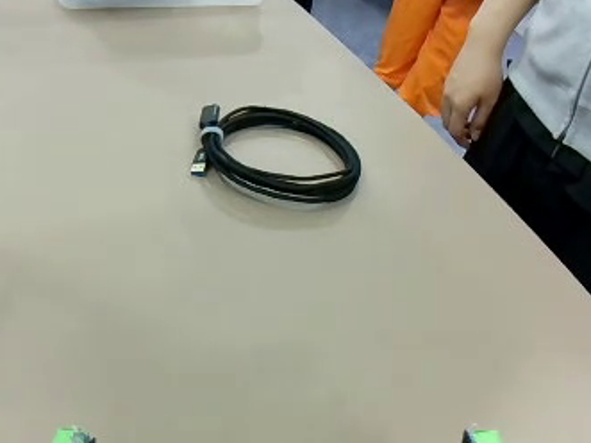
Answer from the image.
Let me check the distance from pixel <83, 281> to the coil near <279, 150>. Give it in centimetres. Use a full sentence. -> A string stretched from pixel <83, 281> to the coil near <279, 150> would measure 24.8 cm.
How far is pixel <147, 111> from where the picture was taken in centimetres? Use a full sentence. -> The camera is separated from pixel <147, 111> by 63.1 cm.
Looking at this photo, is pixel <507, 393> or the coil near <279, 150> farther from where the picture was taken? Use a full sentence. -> For pixel <507, 393> versus the coil near <279, 150>, the deeper object is the coil near <279, 150>.
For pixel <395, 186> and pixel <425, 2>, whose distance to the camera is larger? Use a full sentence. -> Of pixel <395, 186> and pixel <425, 2>, the one with the larger depth is pixel <425, 2>.
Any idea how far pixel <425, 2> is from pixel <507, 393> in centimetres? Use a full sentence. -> Between pixel <425, 2> and pixel <507, 393>, the distance is 162.7 cm.
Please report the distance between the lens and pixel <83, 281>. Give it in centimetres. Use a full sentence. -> Pixel <83, 281> sits 44.2 cm from the camera.
